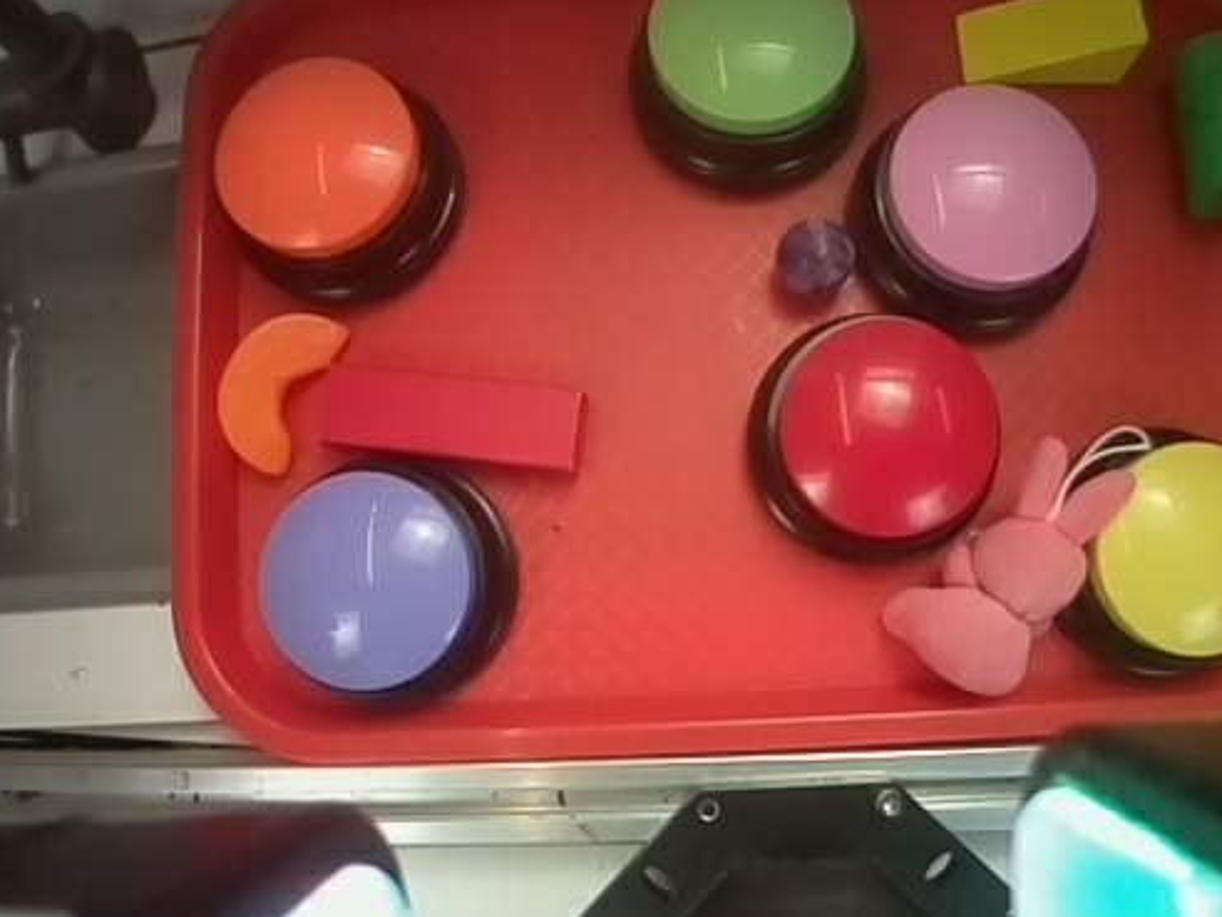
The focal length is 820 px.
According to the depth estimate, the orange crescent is 28.1 cm from the camera.
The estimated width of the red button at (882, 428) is 8.4 cm.
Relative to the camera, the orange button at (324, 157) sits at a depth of 26.2 cm.
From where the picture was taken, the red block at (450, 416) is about 27.6 cm away.
